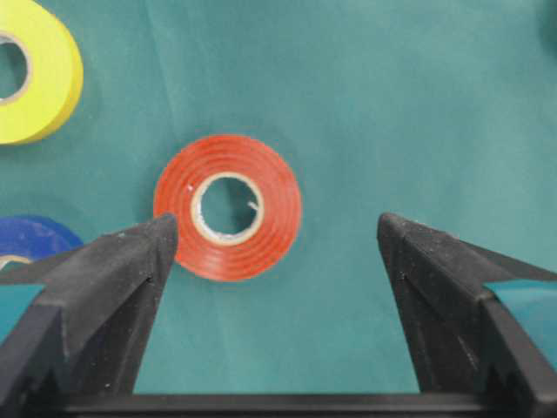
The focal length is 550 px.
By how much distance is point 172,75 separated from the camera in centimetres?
29.1

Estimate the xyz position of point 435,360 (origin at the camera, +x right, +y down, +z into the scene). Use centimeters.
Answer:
(3.7, 3.5, 12.5)

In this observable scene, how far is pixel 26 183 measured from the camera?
292 mm

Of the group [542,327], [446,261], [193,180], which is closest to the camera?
[542,327]

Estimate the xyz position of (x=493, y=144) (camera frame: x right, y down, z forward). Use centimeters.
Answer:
(12.1, -3.3, 29.9)

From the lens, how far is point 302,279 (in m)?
0.30

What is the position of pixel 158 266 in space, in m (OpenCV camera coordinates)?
(-0.030, 0.017, 0.151)

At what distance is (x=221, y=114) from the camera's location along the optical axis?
29.3 cm

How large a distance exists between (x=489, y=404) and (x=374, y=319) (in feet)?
0.73

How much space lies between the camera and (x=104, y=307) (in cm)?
11.5

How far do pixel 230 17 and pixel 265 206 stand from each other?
10.1 cm

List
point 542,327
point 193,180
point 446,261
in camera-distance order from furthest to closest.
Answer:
point 193,180
point 446,261
point 542,327

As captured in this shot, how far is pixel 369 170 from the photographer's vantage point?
0.978ft

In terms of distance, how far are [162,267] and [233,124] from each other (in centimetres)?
15.3

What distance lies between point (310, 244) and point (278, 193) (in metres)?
0.04

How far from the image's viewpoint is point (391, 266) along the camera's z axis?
14.9 cm

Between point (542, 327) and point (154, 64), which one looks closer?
point (542, 327)

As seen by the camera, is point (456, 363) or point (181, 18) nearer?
point (456, 363)

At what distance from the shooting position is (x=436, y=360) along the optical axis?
0.12 meters

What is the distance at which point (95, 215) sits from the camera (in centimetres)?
29.4

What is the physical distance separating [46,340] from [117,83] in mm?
220

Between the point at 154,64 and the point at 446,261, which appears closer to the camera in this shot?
the point at 446,261

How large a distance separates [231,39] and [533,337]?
0.24m
